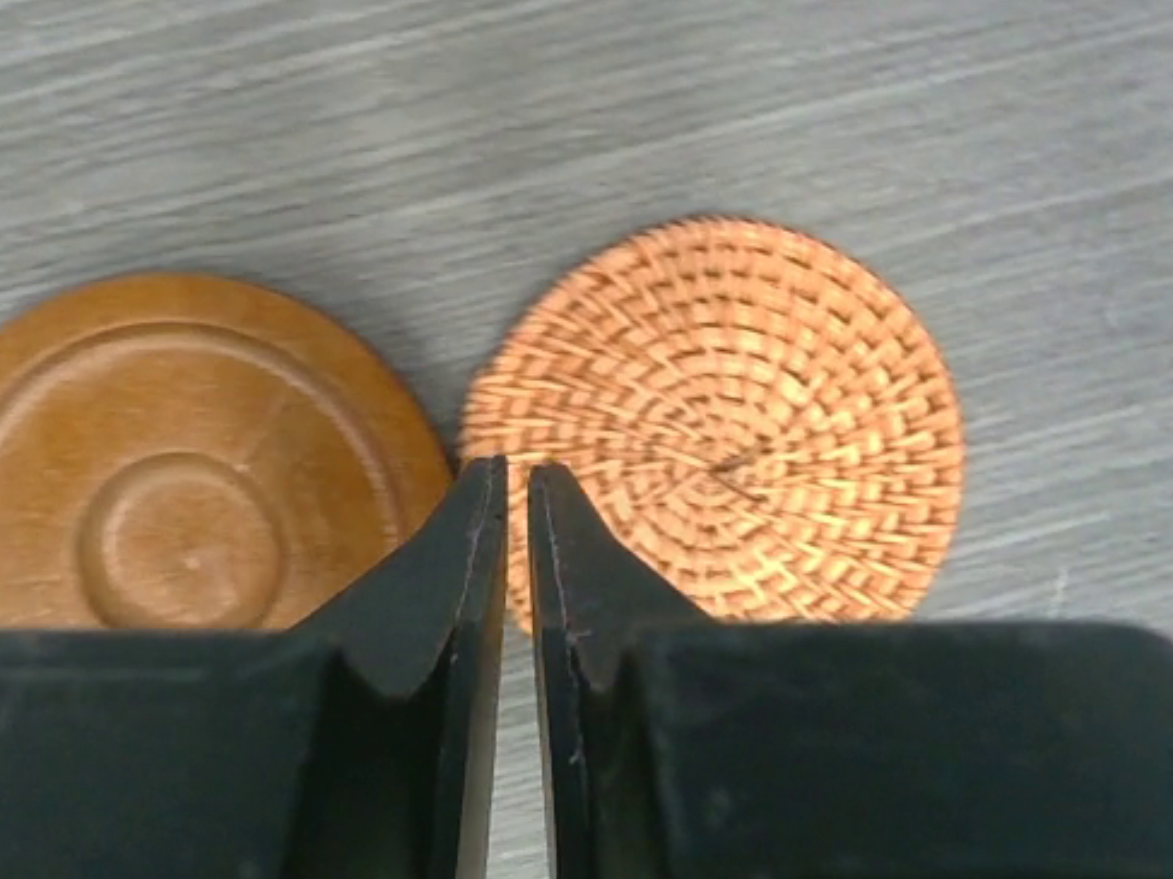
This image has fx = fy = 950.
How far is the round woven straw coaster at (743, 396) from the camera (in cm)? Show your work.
Physical span ≈ 9.7 cm
Edges: (465, 427), (956, 415)
Span in pixels = √((956 - 465)² + (427 - 415)²) = 491 px
Depth = focal length · physical span / span in pixels = 950 · 9.7 / 491 = 18.8 cm
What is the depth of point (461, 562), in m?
0.10
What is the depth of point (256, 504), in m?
0.18
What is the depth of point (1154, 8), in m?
0.19
